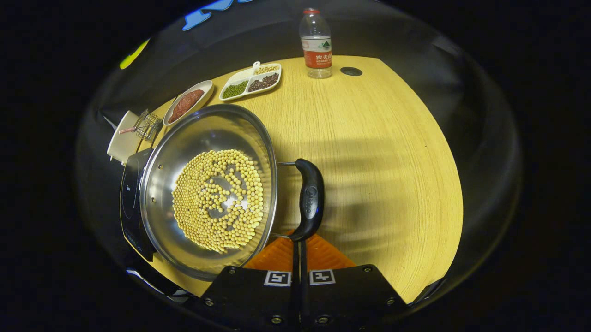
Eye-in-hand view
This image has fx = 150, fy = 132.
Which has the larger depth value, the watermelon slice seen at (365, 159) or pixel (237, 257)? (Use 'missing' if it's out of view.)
missing
Give the pixel coordinates of any beans. (Use 'missing' if it's out of view.)
(217, 199)
